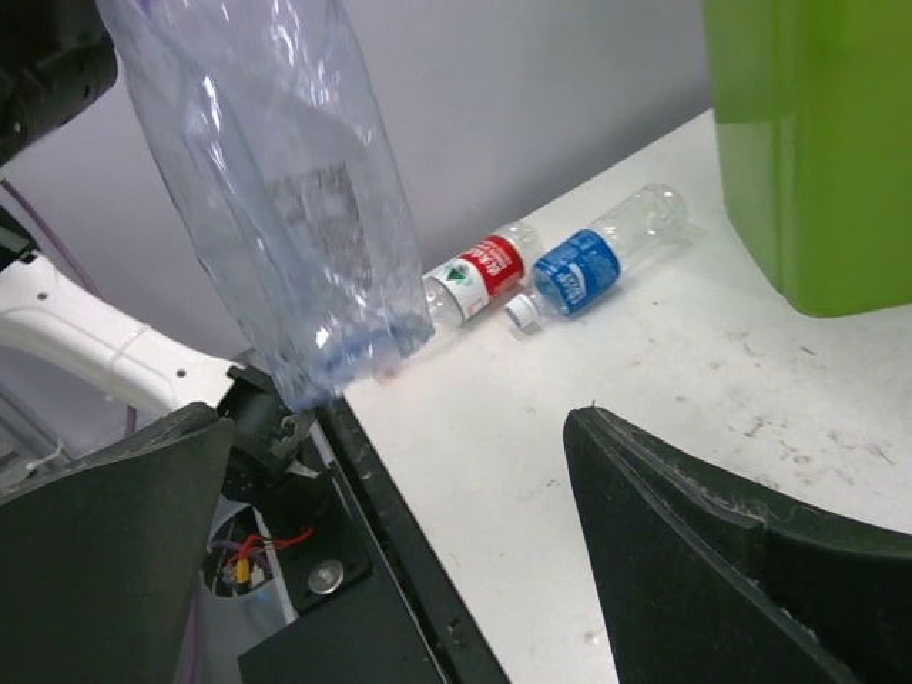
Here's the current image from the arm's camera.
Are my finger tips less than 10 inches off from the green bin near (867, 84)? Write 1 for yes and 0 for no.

0

